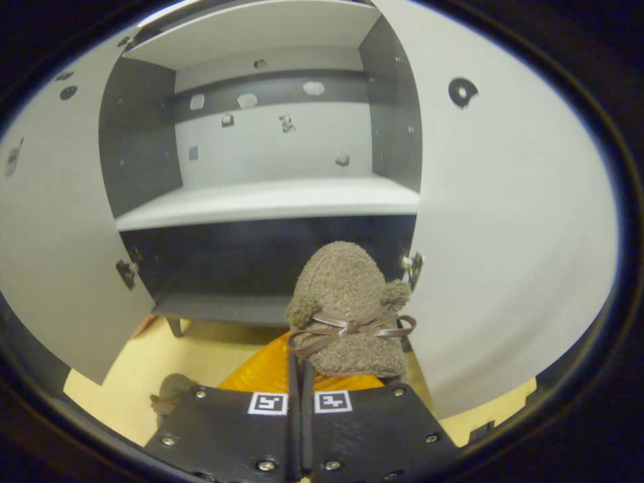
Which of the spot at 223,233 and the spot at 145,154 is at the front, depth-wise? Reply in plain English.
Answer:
In the depth comparison of the spot at 223,233 and the spot at 145,154, the closer one is the spot at 145,154.
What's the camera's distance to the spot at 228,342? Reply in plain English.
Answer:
From the viewpoint of this photo, the spot at 228,342 is 0.373 m away.
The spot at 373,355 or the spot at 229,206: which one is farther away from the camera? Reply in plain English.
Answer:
Comparing the spot at 229,206 and the spot at 373,355, the more distant object is the spot at 229,206.
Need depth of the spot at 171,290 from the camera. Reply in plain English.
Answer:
The spot at 171,290 has a depth from the camera of 0.354 m.
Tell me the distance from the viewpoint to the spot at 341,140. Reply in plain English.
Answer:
The range from the camera to the spot at 341,140 is 0.469 m.
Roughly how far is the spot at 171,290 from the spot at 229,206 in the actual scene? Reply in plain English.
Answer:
The spot at 229,206 lies at a distance from the spot at 171,290 of about 0.263 m.
